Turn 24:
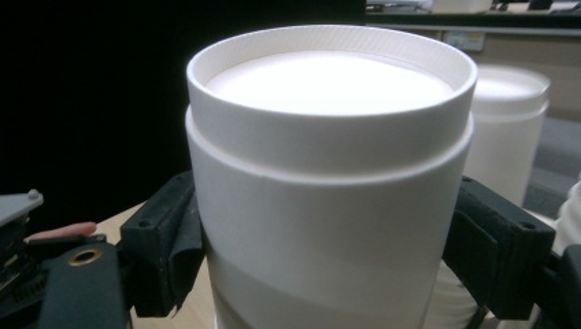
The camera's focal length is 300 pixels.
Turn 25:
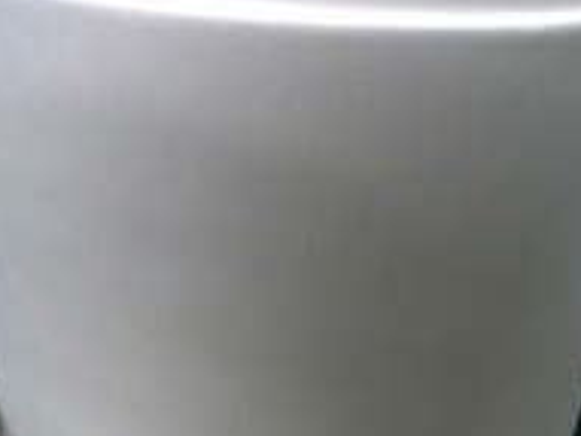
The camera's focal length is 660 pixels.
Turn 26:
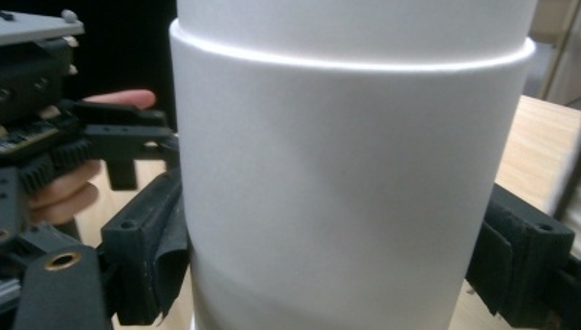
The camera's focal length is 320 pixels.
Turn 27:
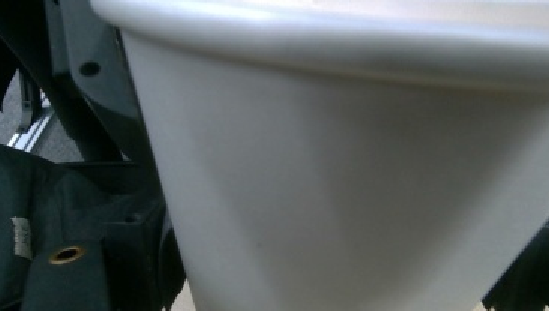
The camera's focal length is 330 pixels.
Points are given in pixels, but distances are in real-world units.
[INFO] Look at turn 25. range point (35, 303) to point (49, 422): 12 mm
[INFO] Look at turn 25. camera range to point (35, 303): 54 mm
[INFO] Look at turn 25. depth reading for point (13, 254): 54 mm
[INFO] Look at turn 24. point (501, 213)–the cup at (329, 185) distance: 49 mm
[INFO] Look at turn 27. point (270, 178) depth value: 44 mm
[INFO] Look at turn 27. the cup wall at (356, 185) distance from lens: 41 mm
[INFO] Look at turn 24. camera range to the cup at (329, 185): 48 mm
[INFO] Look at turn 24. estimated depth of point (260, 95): 67 mm
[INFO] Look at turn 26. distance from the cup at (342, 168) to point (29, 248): 143 mm
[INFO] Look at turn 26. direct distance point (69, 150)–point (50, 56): 53 mm
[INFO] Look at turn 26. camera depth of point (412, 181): 47 mm
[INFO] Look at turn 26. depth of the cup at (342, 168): 45 mm
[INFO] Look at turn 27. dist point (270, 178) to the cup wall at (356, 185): 11 mm
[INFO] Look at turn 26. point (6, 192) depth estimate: 141 mm
